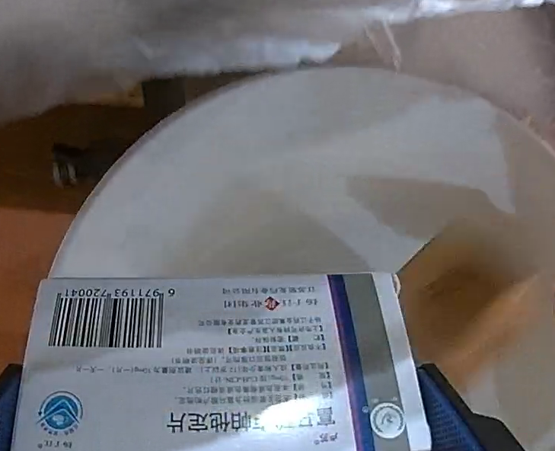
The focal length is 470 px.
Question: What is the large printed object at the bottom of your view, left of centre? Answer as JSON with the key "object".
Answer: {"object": "medicine box"}

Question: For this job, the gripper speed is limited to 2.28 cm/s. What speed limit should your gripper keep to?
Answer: My gripper should stay at or below 2.28 cm/s.

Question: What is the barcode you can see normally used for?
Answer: Scanning to identify a product

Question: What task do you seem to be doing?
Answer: I seem to be holding a medicine box and moving it over a round white object.

Question: What's the distance to the white printed cardboard medicine box near (218,374) from the camera position? Give it in inches.
Answer: About 4.0 in.

